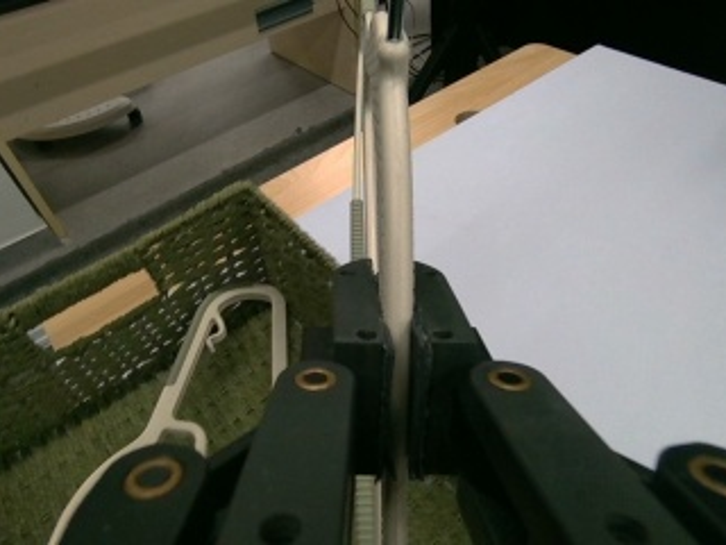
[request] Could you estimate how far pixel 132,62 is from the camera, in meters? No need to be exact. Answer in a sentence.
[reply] It's roughly 1.3 m from the lens.
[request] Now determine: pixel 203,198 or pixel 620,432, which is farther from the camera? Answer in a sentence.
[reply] That's pixel 203,198.
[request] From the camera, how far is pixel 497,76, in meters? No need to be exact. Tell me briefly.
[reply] 0.7 m.
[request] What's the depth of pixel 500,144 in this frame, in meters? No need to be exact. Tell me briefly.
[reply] Close to 0.6 m.
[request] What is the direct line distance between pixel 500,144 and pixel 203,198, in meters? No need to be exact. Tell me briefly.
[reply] Just about 1.1 m.
